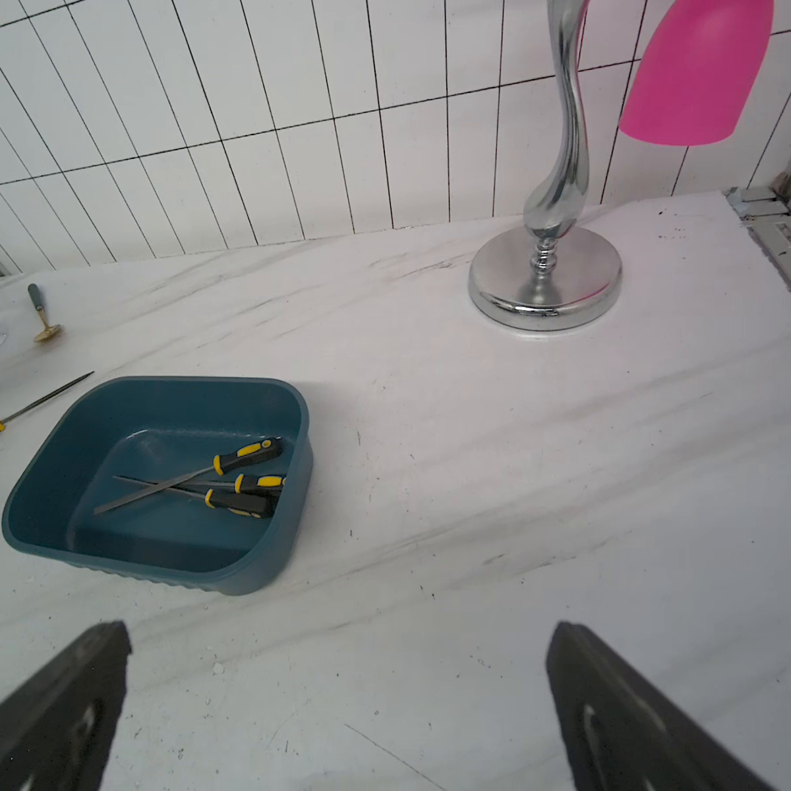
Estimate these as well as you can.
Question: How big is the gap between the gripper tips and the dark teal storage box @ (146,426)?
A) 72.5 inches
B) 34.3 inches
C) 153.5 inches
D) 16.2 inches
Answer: D

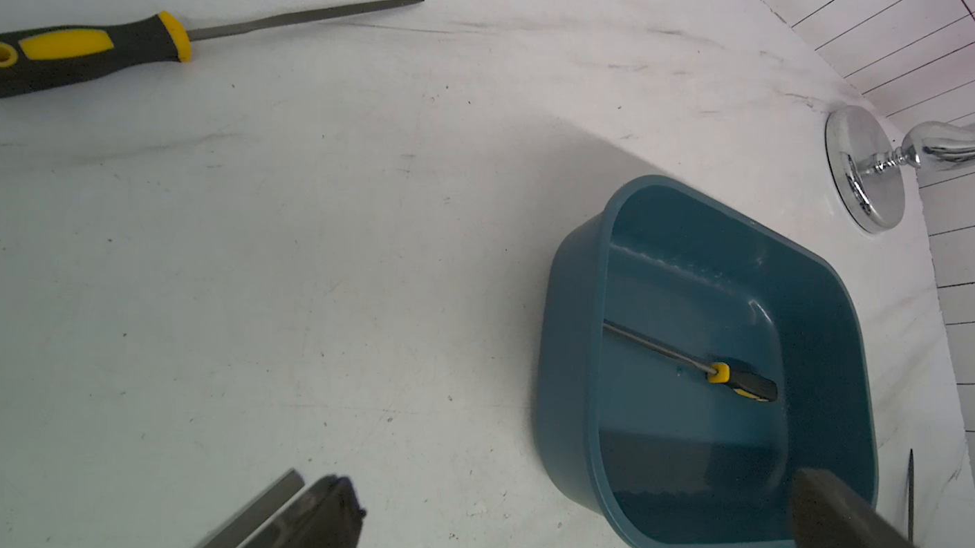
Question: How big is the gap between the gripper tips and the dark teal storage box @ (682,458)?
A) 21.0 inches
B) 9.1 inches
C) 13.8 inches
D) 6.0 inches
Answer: B

